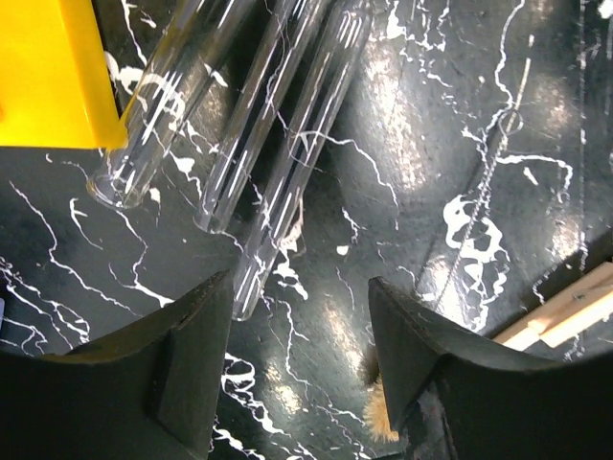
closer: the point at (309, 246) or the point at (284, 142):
The point at (284, 142).
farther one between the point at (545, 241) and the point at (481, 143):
The point at (545, 241).
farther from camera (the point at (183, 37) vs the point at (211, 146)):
The point at (211, 146).
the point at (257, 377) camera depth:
23.3 cm.
